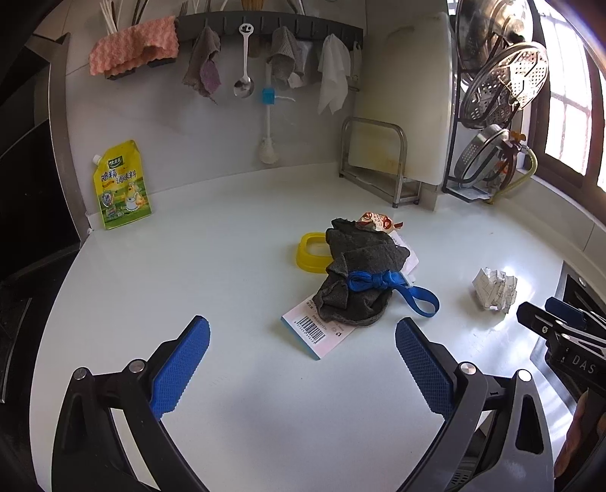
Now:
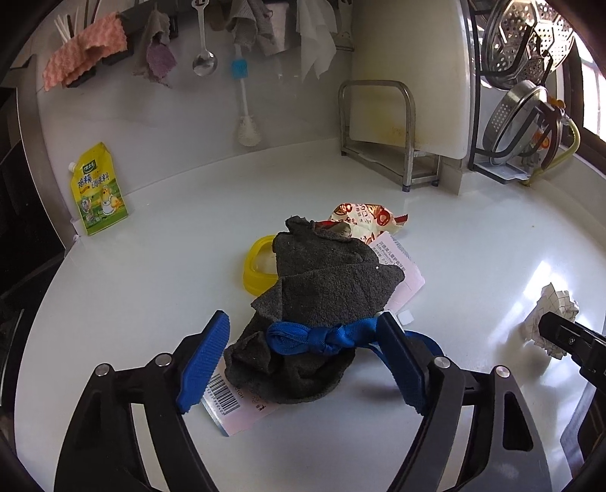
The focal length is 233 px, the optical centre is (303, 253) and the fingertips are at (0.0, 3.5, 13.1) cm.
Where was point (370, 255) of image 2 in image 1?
[391, 241]
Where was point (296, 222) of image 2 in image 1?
[341, 222]
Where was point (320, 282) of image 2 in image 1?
[368, 253]
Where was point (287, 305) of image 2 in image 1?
[350, 267]
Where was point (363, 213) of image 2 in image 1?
[377, 219]
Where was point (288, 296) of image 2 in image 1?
[349, 262]
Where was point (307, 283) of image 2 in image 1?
[359, 254]
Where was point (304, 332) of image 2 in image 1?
[369, 275]
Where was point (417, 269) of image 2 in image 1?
[414, 252]
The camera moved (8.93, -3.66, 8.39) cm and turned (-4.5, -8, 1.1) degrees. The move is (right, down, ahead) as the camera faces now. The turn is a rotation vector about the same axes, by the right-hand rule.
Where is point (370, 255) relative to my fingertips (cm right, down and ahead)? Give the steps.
In image 1: (391, 241)
Lens distortion: too large to triangulate
Depth ≈ 14.7 cm
Right of the camera ≈ 4.4 cm
Down from the camera ≈ 0.1 cm
From the fingertips = (right, down, depth) - fingertips = (4.4, 0.1, 14.7) - (0.0, 3.5, 13.1) = (4.4, -3.4, 1.6) cm
Between the fingers? no
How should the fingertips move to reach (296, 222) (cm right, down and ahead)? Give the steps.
In image 1: (341, 222)
Lens distortion: small
With the camera's turn undone = (341, 222) rotated by (4.5, 8, -1.1) degrees = (375, 201)
Disparity in x = 375 - 296 = 79 px
Pixels from centre = 375 - 303 = 72 px
Depth = (focal length × move right - pixels from centre × move ahead) / disparity = (233 × 8.93 - 72 × 8.39) / 79 = (2080.69 - 604.08) / 79 = 1476.61 / 79 = 18.7 cm
Right of the camera = (x - centre x) × depth / focal length = (296 - 303) × 18.7 / 233 = -0.6 cm
Down from the camera = (y - centre y) × depth / focal length = (222 - 253) × 18.7 / 233 = -2.5 cm
From the fingertips = (right, down, depth) - fingertips = (-0.6, -2.5, 18.7) - (0.0, 3.5, 13.1) = (-0.6, -6.0, 5.6) cm
Between the fingers? no
